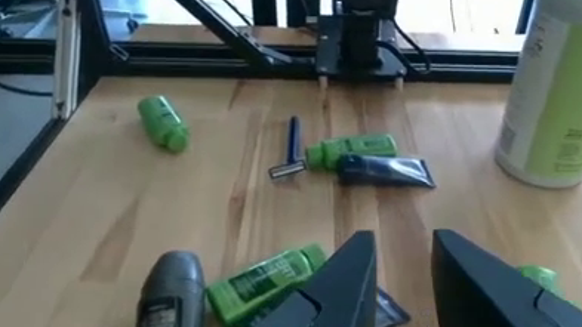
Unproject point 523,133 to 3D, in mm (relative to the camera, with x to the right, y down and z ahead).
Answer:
(242, -31, 469)

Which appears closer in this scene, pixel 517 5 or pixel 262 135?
pixel 262 135

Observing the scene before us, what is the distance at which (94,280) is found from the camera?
1.383 ft

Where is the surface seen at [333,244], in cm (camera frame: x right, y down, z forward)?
(4.1, 7.5, 43.9)

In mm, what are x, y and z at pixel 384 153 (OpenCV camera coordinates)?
(103, -12, 514)

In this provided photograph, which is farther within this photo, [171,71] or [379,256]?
[171,71]

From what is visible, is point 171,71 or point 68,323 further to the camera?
point 171,71

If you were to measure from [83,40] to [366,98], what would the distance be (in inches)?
14.76

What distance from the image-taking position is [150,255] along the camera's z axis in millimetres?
440

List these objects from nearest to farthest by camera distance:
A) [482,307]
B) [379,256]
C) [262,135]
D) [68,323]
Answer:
1. [482,307]
2. [68,323]
3. [379,256]
4. [262,135]

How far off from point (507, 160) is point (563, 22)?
0.540 feet

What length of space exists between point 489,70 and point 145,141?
47.5 centimetres

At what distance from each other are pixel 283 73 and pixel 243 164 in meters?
0.200

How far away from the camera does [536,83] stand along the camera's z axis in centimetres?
43.5

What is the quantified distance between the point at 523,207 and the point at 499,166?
0.067 metres

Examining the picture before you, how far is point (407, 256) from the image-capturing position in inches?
16.71

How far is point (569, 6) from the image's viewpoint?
38.2 cm

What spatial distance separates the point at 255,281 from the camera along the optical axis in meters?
0.383

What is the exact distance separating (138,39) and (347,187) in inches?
17.31

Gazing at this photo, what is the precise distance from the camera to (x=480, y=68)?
67.0 centimetres

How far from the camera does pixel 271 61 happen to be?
67.6cm

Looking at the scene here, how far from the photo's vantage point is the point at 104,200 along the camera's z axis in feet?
1.633

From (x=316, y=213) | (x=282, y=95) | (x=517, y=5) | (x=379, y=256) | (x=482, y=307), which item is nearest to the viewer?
(x=482, y=307)
